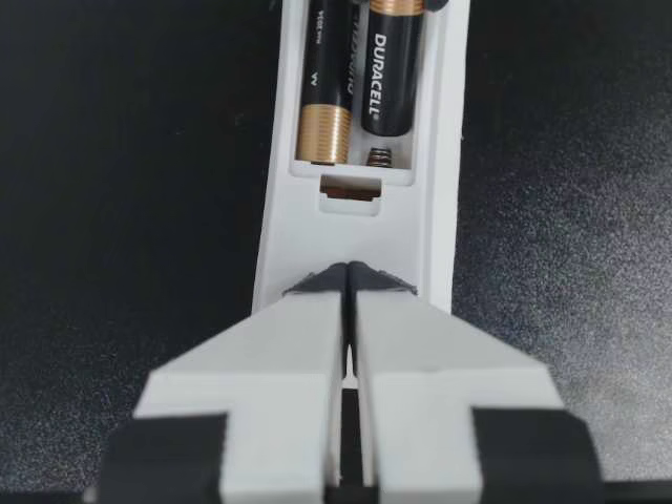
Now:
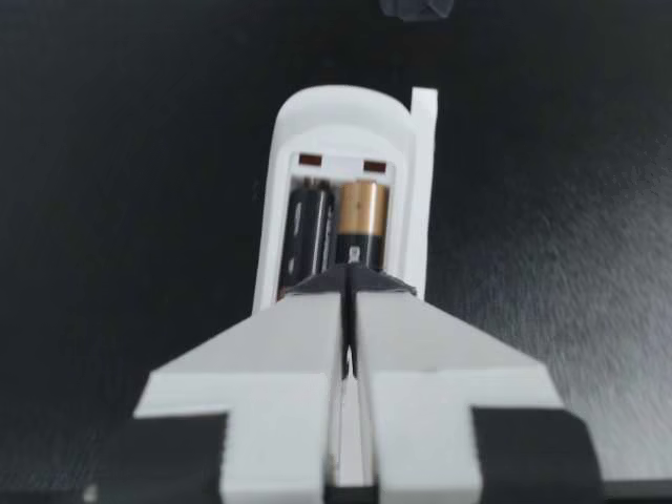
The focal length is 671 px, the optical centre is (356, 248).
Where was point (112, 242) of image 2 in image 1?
[114, 62]
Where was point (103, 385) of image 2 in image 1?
[110, 218]
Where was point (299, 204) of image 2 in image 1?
[322, 12]
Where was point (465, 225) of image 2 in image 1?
[509, 40]
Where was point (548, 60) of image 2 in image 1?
out of view
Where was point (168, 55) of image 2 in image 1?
out of view
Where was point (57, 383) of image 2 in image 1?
[60, 216]
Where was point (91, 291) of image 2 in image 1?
[93, 116]
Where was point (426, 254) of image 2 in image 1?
[465, 72]
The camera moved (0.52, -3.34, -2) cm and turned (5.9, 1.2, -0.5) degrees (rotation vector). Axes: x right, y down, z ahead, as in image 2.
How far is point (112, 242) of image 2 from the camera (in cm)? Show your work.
Match in image 1: (114, 62)
Lens distortion: small
Without the rotation = (114, 62) rotated by (-5.9, -1.2, 0.5) degrees = (105, 131)
Disparity in y = 131 - 242 = -111 px
Pixels from centre = 131 - 248 = -117 px
Depth = (focal length · move down - pixels from centre · move ahead) / disparity = (671 · (-3.34) - (-117) · (-2)) / (-111) = (-2241.14 - 234) / (-111) = -2475.14 / (-111) = 22.3 cm
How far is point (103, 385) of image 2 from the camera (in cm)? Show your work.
Match in image 1: (110, 218)
Lens distortion: small
Without the rotation = (110, 218) rotated by (-5.9, -1.2, 0.5) degrees = (94, 285)
Disparity in y = 285 - 385 = -100 px
Pixels from centre = 285 - 248 = 37 px
Depth = (focal length · move down - pixels from centre · move ahead) / disparity = (671 · (-3.34) - 37 · (-2)) / (-100) = (-2241.14 - (-74)) / (-100) = -2167.14 / (-100) = 21.7 cm
